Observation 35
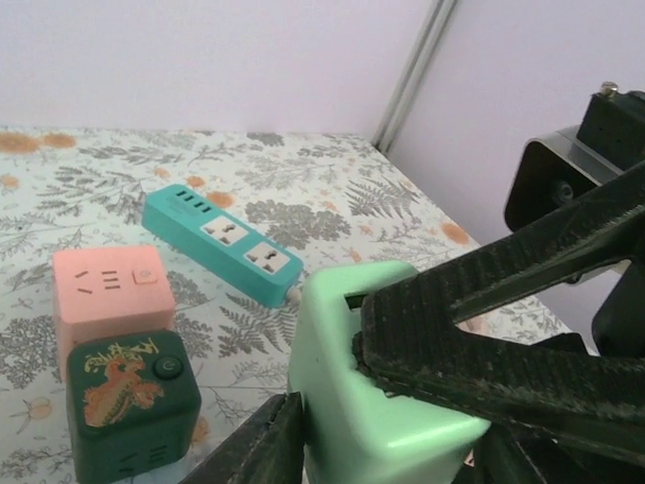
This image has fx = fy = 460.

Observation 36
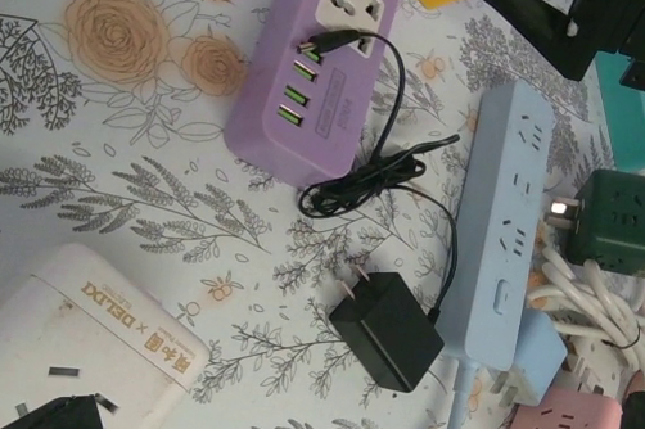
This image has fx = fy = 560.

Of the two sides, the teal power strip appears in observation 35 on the left.
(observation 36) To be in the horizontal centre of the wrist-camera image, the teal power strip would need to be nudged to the left.
